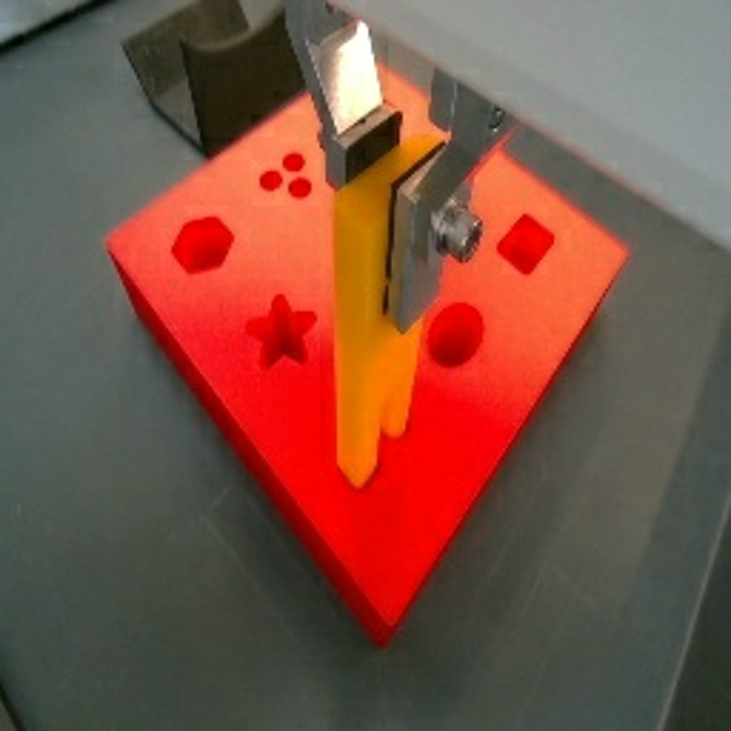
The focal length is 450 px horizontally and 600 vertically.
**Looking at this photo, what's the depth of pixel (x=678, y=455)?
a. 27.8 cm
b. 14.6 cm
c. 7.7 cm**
a

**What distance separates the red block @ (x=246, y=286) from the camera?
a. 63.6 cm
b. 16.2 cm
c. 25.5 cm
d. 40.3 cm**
c

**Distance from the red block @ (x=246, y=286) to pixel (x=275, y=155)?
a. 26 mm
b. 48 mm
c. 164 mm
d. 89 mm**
d

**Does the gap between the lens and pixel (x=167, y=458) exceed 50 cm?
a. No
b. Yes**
a

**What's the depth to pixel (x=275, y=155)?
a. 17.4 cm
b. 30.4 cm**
b

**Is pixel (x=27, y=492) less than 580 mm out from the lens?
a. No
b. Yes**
b

